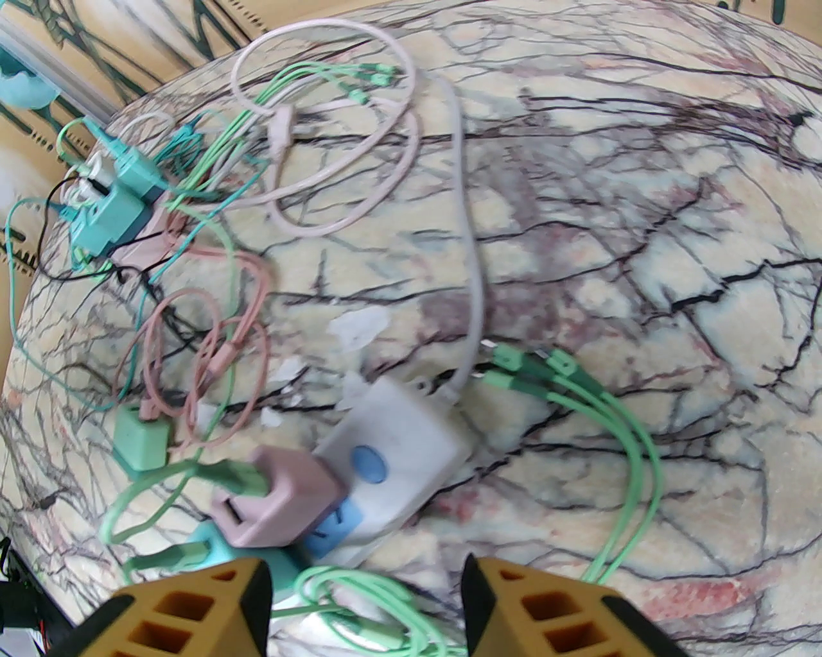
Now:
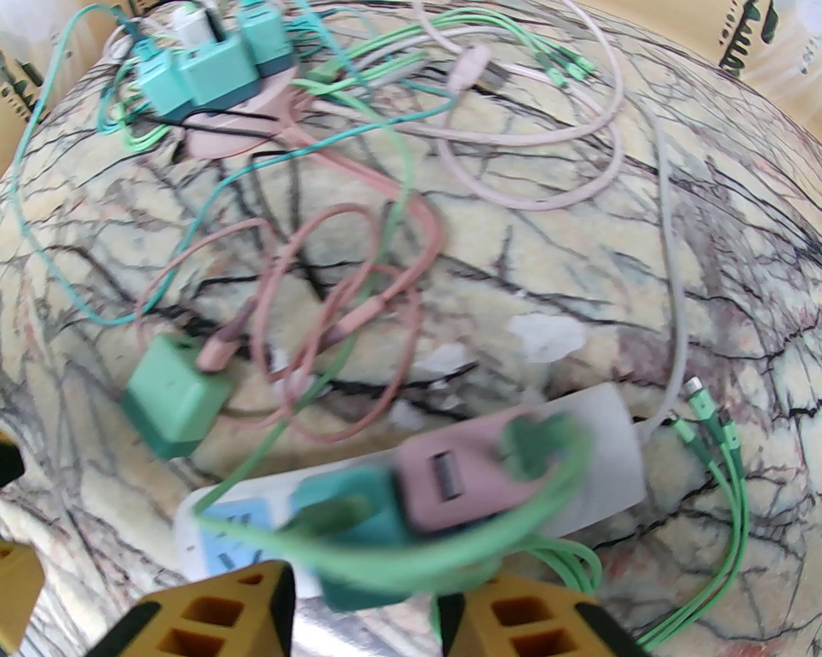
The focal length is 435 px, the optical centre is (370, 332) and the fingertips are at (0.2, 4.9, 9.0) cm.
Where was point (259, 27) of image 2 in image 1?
[129, 172]
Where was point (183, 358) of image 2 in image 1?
[133, 417]
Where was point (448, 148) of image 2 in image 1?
[276, 206]
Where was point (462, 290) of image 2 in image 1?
[293, 314]
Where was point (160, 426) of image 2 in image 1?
[131, 463]
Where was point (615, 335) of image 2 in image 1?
[417, 306]
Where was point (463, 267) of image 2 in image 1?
[292, 296]
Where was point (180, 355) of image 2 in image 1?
[131, 415]
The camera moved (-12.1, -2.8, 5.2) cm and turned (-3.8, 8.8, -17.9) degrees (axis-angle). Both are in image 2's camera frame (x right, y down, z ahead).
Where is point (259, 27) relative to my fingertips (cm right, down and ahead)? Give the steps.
Same point in image 1: (129, 172)
Lens distortion: too large to triangulate
Depth by eye ≈ 20.1 cm
Right of the camera ≈ -6.6 cm
Down from the camera ≈ -18.3 cm
From the fingertips = (right, down, depth) - fingertips = (-6.6, -18.3, 20.1) - (0.2, 4.9, 9.0) = (-6.8, -23.2, 11.1) cm
Between the fingers? no
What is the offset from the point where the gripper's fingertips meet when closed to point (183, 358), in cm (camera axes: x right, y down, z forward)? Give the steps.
Same point in image 1: (133, 417)
Lens distortion: too large to triangulate
Depth by eye ≈ 17.2 cm
Right of the camera ≈ -8.0 cm
Down from the camera ≈ 1.1 cm
From the fingertips = (right, down, depth) - fingertips = (-8.0, 1.1, 17.2) - (0.2, 4.9, 9.0) = (-8.2, -3.8, 8.2) cm
Between the fingers? no
